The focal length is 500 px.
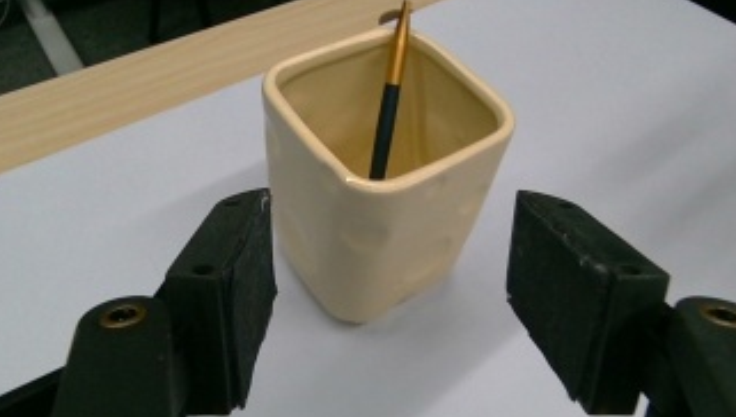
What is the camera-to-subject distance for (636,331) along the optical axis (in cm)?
7.7

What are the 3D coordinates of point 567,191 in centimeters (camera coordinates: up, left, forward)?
(1.1, -13.0, 32.6)

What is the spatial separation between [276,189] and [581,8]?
1.258 ft

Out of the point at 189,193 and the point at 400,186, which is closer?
the point at 400,186

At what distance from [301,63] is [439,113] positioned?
68 millimetres

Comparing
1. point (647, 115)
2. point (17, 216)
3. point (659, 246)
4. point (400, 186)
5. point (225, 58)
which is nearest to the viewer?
point (400, 186)

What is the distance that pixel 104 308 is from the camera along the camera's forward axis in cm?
7.3

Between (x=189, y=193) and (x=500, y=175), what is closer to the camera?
(x=189, y=193)

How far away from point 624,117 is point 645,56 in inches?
3.66

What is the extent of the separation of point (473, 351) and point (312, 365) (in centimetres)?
8.1

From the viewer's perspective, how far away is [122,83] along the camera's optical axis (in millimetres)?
378

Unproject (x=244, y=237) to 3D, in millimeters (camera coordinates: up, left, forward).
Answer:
(-5, 22, 87)

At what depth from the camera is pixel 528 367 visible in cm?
24.6

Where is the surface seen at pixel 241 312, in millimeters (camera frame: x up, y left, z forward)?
(-17, 21, 81)

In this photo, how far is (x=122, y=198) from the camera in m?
0.287

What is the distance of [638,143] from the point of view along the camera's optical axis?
362 millimetres

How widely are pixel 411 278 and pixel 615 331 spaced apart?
0.154 metres

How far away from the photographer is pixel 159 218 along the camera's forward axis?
0.280 meters

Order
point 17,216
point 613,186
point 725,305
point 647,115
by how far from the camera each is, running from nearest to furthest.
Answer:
point 725,305, point 17,216, point 613,186, point 647,115

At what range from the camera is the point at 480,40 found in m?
0.422

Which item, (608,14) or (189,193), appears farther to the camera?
(608,14)

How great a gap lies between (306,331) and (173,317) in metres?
0.177

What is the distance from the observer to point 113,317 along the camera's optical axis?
0.238 feet
